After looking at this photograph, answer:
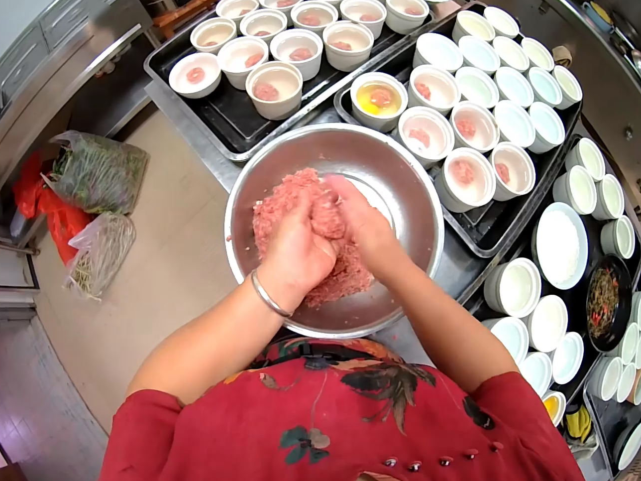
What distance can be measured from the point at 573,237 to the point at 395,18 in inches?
23.53

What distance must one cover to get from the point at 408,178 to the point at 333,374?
32.8cm

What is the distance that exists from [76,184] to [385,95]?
131.6 cm

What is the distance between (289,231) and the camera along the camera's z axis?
30.9 centimetres

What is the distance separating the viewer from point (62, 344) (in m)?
1.24

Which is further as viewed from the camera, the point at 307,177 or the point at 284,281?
the point at 307,177

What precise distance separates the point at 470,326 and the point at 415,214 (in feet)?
0.71

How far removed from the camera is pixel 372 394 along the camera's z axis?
0.24m

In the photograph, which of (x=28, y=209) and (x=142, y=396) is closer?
(x=142, y=396)

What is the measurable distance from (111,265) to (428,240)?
4.488 ft

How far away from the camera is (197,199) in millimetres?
1422

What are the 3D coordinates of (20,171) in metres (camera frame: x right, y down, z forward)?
(-1.426, -0.331, 0.910)

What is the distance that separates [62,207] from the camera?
3.445ft

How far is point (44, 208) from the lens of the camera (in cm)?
94.8

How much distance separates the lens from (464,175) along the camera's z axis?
0.48 m

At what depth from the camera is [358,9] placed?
20.51 inches

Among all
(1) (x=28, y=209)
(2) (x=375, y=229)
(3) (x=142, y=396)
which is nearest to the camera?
(3) (x=142, y=396)

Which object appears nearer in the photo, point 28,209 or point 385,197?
point 385,197

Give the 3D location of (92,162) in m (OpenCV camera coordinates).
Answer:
(-1.016, -0.352, 1.072)

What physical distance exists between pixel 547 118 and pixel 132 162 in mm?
1576

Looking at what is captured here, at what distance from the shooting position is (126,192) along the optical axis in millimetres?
1226

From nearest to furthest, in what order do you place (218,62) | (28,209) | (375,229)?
(375,229)
(218,62)
(28,209)

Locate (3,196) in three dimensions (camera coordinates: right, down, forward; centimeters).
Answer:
(-193.4, -26.2, 110.0)
